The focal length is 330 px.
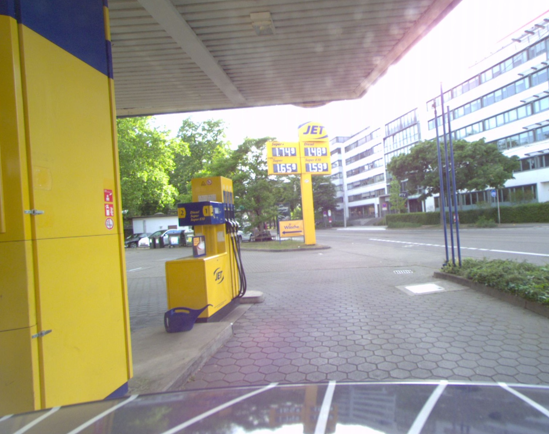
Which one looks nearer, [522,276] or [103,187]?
[103,187]

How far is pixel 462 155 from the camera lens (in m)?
27.6

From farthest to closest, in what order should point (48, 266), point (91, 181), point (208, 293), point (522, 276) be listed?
point (522, 276) > point (208, 293) > point (91, 181) > point (48, 266)

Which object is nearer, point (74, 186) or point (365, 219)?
point (74, 186)

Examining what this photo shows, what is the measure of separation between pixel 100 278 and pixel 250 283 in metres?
7.41

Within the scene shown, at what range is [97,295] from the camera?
2.80 metres

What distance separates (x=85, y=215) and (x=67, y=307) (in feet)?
2.16

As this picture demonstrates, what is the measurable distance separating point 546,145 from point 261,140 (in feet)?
101

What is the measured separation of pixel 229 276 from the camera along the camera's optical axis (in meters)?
6.04

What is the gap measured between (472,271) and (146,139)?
126ft

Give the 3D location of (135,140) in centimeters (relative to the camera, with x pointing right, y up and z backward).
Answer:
(-1521, 879, -4119)

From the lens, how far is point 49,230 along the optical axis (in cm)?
244

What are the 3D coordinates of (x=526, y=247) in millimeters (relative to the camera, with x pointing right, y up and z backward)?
(11275, -1349, -12974)

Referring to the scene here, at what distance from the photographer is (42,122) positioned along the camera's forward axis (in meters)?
2.46

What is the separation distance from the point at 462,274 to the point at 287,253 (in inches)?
486

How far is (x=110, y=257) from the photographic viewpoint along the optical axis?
2.93 meters

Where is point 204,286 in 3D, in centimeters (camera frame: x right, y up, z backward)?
(-92, -100, -498)

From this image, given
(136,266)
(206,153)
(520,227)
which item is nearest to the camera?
(136,266)

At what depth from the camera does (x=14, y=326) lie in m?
2.16

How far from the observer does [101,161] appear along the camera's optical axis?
9.61 ft

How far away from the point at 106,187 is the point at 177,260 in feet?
54.7

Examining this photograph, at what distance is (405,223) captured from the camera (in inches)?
1520

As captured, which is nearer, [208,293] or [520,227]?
[208,293]
